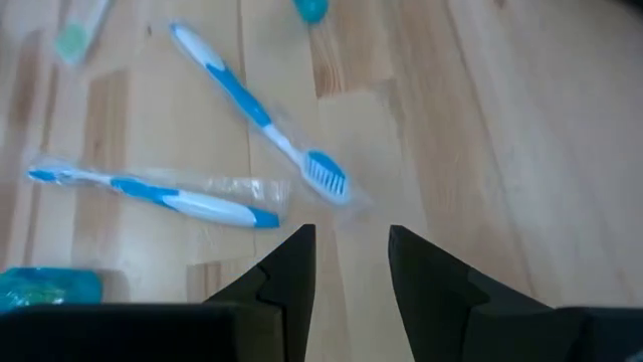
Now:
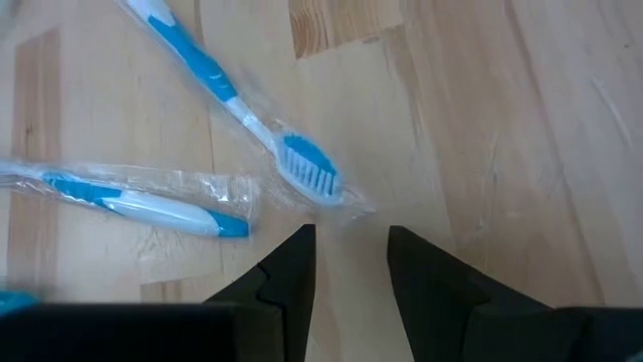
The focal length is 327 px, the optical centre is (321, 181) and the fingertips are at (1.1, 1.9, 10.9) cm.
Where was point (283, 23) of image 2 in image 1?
[308, 73]
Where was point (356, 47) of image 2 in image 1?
[361, 92]
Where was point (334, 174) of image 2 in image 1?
[344, 178]
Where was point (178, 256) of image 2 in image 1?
[219, 243]
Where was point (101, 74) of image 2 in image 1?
[162, 104]
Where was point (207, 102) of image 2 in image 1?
[247, 126]
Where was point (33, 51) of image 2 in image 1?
[104, 86]
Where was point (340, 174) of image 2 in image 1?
[348, 178]
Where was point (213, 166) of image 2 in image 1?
[250, 172]
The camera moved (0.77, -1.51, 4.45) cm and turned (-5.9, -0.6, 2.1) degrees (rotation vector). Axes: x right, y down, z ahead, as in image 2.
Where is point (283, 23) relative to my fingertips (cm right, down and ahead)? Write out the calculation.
Same point in image 1: (308, 73)
Lens distortion: small
Corrected for the turn = (308, 73) rotated by (5.9, 0.6, -2.1) degrees = (306, 35)
Shift in x = 306 - 283 = 23 px
Pixels from centre = 306 - 321 = -15 px
Depth = (focal length * move right - pixels from centre * move ahead) / shift = (327 * 0.77 - (-15) * 4.45) / 23 = (251.79 - (-66.75)) / 23 = 318.54 / 23 = 13.8 cm
Right of the camera = (x - centre x) * depth / focal length = (283 - 321) * 13.8 / 327 = -1.6 cm
Down from the camera = (y - centre y) * depth / focal length = (23 - 181) * 13.8 / 327 = -6.7 cm
Offset = (right, down, depth) - fingertips = (-1.6, -6.7, 13.8) - (1.1, 1.9, 10.9) = (-2.7, -8.6, 2.9) cm
Would closing now pinch that exact spot? no
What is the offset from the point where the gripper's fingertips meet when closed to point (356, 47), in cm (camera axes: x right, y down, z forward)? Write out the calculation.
Same point in image 1: (361, 92)
Lens distortion: small
Corrected for the turn = (361, 92) rotated by (5.9, 0.6, -2.1) degrees = (362, 53)
Shift in x = 362 - 356 = 6 px, too small to triangulate
Depth: about 12.4 cm
Right of the camera = (x - centre x) * depth / focal length = (356 - 321) * 12.4 / 327 = 1.3 cm
Down from the camera = (y - centre y) * depth / focal length = (47 - 181) * 12.4 / 327 = -5.1 cm
Offset = (right, down, depth) - fingertips = (1.3, -5.1, 12.4) - (1.1, 1.9, 10.9) = (0.2, -7.0, 1.5) cm
Would closing now pinch that exact spot? no
